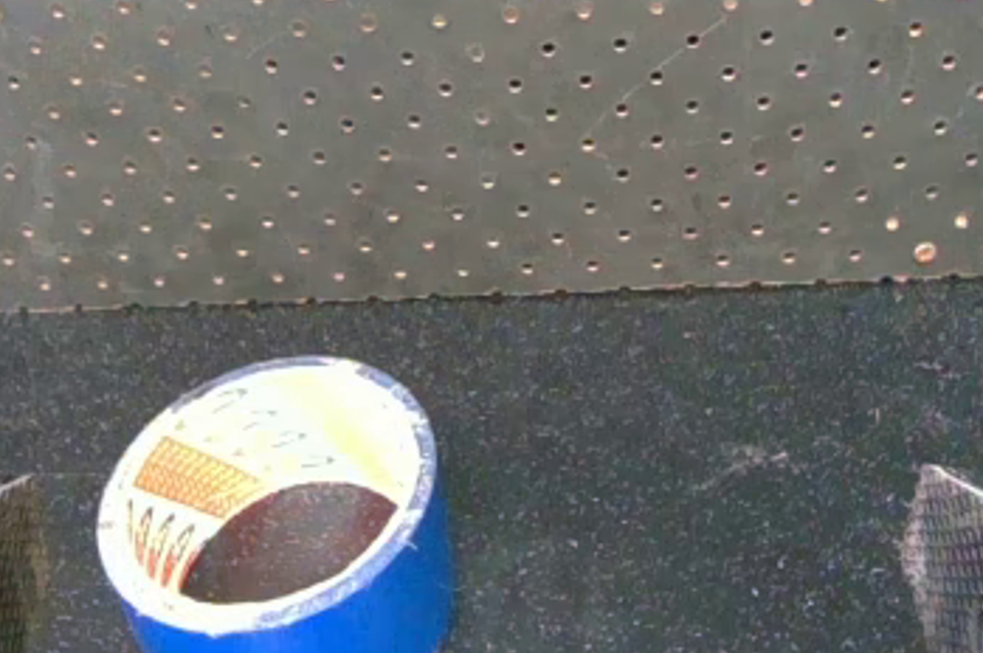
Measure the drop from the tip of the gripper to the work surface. 15.4cm.
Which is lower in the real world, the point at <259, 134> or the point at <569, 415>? The point at <569, 415>.
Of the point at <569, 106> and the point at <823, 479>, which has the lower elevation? The point at <823, 479>.
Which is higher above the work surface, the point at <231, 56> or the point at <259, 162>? The point at <231, 56>.
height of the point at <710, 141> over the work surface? 6.6cm.
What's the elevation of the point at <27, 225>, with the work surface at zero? 4.1cm.
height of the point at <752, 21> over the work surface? 11.0cm.
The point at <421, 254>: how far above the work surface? 2.1cm.
